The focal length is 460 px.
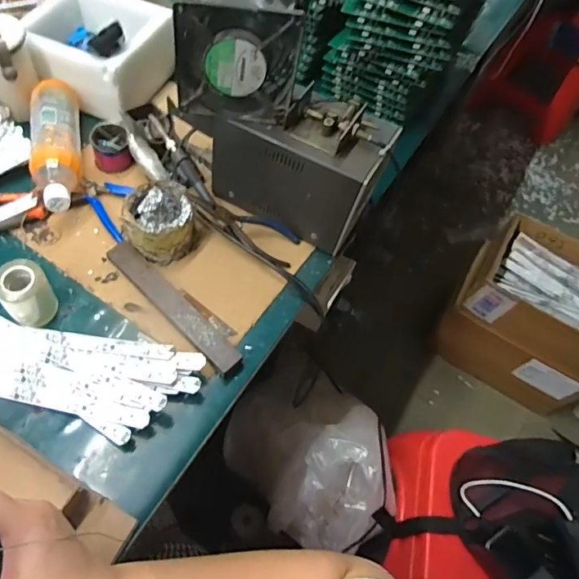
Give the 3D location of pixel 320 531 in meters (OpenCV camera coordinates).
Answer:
(0.044, 0.425, 0.828)

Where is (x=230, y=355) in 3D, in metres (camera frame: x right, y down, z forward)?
(-0.069, 0.073, 0.500)

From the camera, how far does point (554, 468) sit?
813mm

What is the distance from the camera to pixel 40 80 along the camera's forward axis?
2.032 ft

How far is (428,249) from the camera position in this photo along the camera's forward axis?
1.68 m

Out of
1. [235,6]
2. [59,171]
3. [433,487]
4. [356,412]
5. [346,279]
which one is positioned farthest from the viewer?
[356,412]

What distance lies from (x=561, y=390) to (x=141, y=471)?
1.07 meters

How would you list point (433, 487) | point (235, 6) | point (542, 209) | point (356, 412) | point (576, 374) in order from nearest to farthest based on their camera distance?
point (235, 6), point (433, 487), point (356, 412), point (576, 374), point (542, 209)

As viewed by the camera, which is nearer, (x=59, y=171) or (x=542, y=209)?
(x=59, y=171)

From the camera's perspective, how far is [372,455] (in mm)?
737

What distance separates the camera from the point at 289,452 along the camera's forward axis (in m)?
0.77

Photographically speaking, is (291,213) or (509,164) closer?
(291,213)

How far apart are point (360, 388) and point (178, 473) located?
51.45 inches

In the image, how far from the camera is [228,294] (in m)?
0.55

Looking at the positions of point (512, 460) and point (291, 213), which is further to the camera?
point (512, 460)

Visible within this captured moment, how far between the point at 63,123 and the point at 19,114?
0.10m

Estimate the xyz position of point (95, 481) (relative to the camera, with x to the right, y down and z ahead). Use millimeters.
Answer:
(-189, 186, 419)

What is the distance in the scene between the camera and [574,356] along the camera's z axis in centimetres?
119.5

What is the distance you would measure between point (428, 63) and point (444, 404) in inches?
35.10

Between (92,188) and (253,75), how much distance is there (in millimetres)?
264

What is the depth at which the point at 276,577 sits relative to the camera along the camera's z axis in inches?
14.31

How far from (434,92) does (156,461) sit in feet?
2.44

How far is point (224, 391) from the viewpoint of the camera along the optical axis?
48.7 cm
